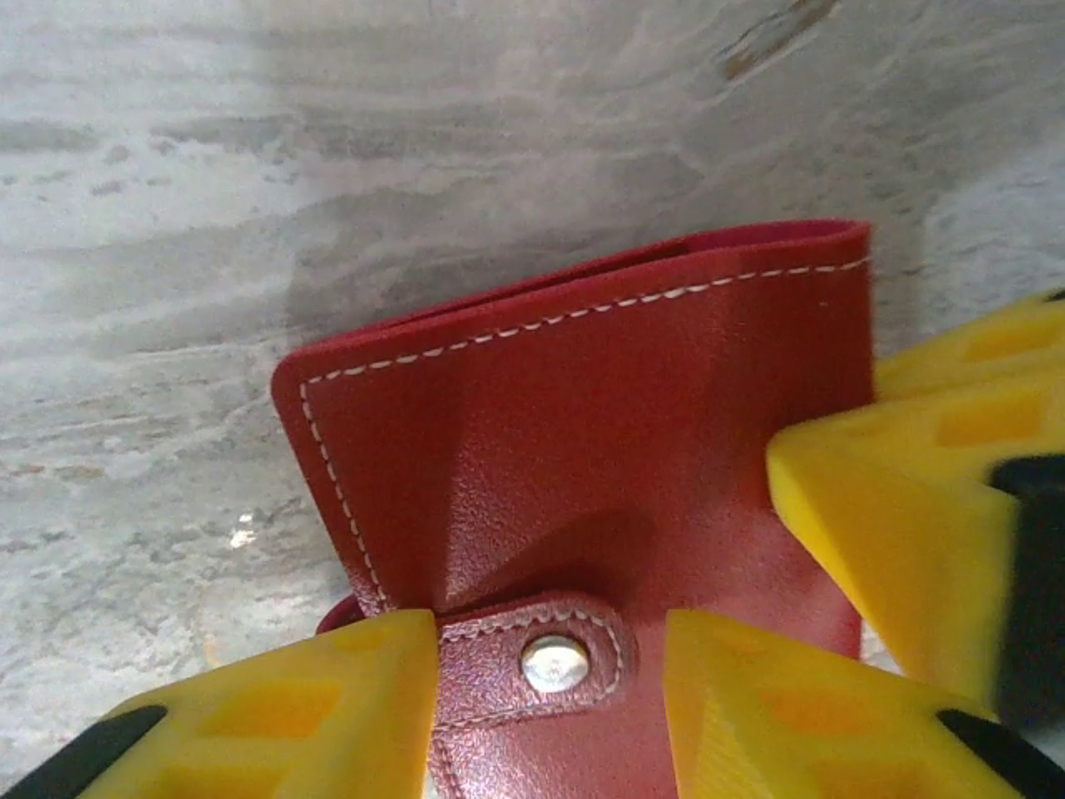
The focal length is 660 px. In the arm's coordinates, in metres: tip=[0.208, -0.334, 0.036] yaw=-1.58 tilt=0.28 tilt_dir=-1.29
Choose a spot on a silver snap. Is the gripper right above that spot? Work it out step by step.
Silver snap: at (556, 665)
Where the gripper would land: (549, 646)
Error right in the picture ≈ 0.001 m
Error up in the picture ≈ -0.002 m
Picture right, in the arm's axes = (cos(yaw), sin(yaw)) = (cos(-1.58), sin(-1.58)) = (-0.009, -1.000)
Picture up, in the arm's axes = (-sin(yaw), cos(yaw)) = (1.000, -0.009)
Move = error right × picture right + error up × picture up = 0.001 × (-0.009, -1.000) + (-0.002) × (1.000, -0.009) = (-0.002, -0.001) m
New position = tip + move = (0.208, -0.334) + (-0.002, -0.001) = (0.206, -0.335) m
Length of the move = √((-0.002)² + (-0.001)²) = 0.002 m
Lined up (within 0.02 m)? 0.002 < 0.02, so yes
